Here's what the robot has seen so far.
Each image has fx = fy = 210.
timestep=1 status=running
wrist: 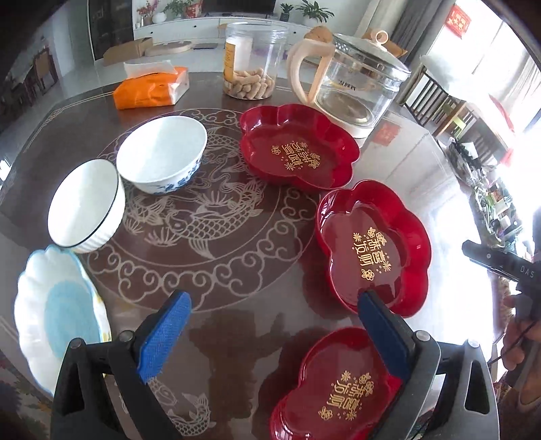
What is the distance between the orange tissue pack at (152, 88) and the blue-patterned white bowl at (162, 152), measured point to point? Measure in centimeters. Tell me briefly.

18.7 cm or so.

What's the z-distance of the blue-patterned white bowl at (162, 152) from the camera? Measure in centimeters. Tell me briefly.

About 23.4 cm.

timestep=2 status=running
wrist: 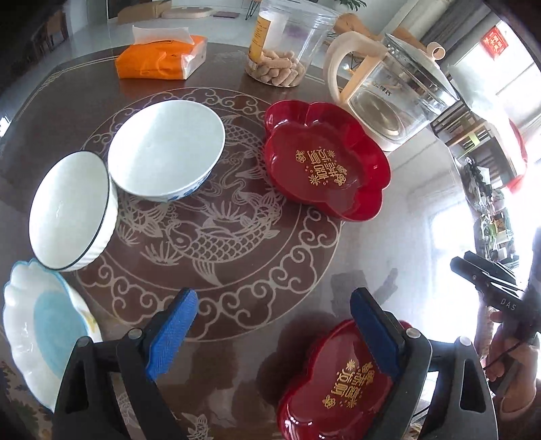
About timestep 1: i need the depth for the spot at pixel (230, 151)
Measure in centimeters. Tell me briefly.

28.3 cm.

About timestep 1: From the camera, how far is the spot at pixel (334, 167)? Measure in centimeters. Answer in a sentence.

The camera is 29.4 cm from the spot at pixel (334, 167).

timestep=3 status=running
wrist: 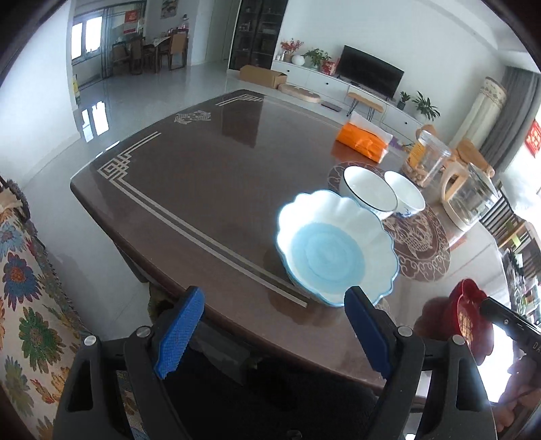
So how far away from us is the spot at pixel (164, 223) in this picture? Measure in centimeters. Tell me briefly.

27.6 cm, roughly.

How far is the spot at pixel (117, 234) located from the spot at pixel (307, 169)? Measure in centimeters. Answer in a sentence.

My estimate is 37.6 cm.

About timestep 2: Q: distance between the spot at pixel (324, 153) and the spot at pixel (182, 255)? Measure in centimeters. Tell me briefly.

Straight line: 21.6 cm.

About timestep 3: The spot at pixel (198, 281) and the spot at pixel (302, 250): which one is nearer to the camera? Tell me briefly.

The spot at pixel (198, 281), it seems.

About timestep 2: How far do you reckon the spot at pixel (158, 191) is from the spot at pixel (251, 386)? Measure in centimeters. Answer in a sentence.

My estimate is 20.4 cm.

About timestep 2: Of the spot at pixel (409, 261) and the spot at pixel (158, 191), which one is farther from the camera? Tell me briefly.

the spot at pixel (409, 261)

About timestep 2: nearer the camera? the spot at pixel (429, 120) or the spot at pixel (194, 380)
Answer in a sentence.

The spot at pixel (194, 380) is in front.

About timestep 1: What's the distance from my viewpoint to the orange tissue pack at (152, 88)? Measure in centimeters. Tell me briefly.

27.1 cm, roughly.

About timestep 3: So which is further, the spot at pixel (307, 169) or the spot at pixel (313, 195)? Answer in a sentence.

The more distant is the spot at pixel (307, 169).

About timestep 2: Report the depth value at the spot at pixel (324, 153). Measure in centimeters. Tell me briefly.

Looks like 26.2 cm.

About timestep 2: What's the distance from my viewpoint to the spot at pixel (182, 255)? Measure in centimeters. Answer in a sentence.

It's 18.9 cm away.

